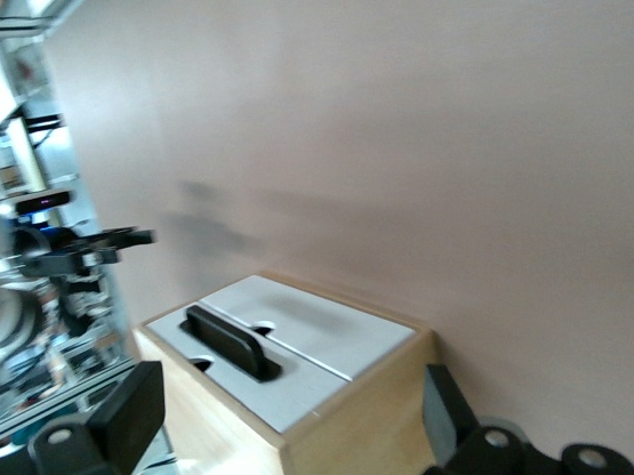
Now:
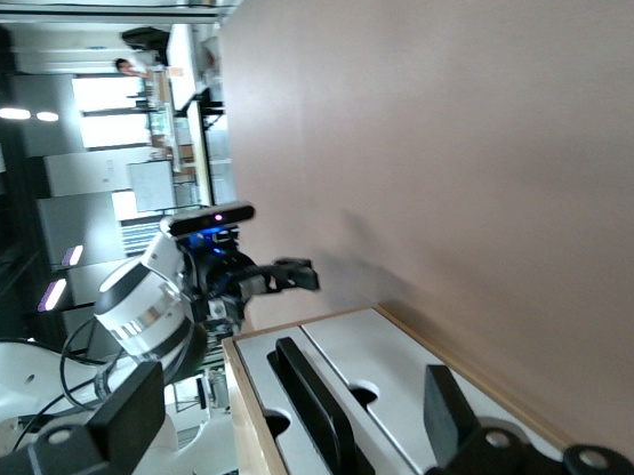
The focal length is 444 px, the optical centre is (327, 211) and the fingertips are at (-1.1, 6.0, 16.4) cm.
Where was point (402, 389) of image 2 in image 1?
[292, 319]
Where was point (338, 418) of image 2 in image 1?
[251, 342]
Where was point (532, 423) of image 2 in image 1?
[386, 316]
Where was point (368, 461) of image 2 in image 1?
[275, 363]
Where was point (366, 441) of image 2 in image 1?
[270, 353]
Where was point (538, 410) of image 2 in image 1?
[387, 306]
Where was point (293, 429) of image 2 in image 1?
[216, 364]
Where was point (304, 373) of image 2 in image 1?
[218, 323]
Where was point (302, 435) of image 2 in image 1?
[224, 365]
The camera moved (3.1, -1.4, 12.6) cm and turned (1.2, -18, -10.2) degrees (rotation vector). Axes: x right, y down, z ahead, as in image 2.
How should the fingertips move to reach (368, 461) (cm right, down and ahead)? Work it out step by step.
Match in image 1: (275, 363)
Lens distortion: small
With the camera's turn undone = (275, 363) rotated by (-1.2, 18, 10.2) degrees = (388, 375)
Disparity in y = 375 - 461 = -86 px
Pixels from centre = 375 - 211 = 164 px
Depth = (focal length · move down - pixels from centre · move ahead) / disparity = (444 · (-1.4) - 164 · 12.6) / (-86) = (-621.6 - 2066.4) / (-86) = -2688 / (-86) = 31.3 cm
Right of the camera ≈ 2.9 cm
Down from the camera ≈ 17.8 cm
From the fingertips = (right, down, depth) - fingertips = (2.9, 17.8, 31.3) - (-1.1, 6.0, 16.4) = (4.0, 11.8, 14.9) cm
Is that point where the fingertips would close? no
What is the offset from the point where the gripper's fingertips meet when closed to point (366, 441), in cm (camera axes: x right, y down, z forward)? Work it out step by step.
Match in image 1: (270, 353)
Lens distortion: small
With the camera's turn undone = (270, 353) rotated by (-1.2, 18, 10.2) degrees = (385, 363)
Disparity in y = 363 - 441 = -78 px
Pixels from centre = 363 - 211 = 152 px
Depth = (focal length · move down - pixels from centre · move ahead) / disparity = (444 · (-1.4) - 152 · 12.6) / (-78) = (-621.6 - 1915.2) / (-78) = -2536.8 / (-78) = 32.5 cm
Right of the camera = (x - centre x) · depth / focal length = (366 - 327) · 32.5 / 444 = 2.9 cm
Down from the camera = (y - centre y) · depth / focal length = (441 - 211) · 32.5 / 444 = 16.8 cm
From the fingertips = (right, down, depth) - fingertips = (2.9, 16.8, 32.5) - (-1.1, 6.0, 16.4) = (4.0, 10.8, 16.1) cm
Is that point where the fingertips would close? no
